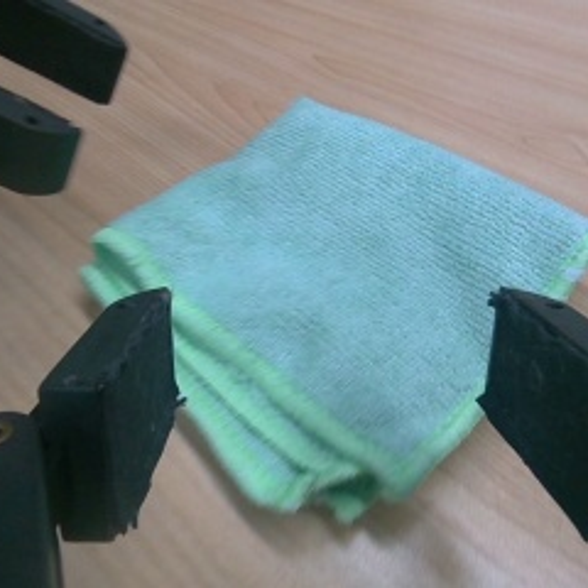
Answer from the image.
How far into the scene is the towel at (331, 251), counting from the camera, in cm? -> 17.5 centimeters.
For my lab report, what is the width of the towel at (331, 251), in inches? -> 4.8 inches.
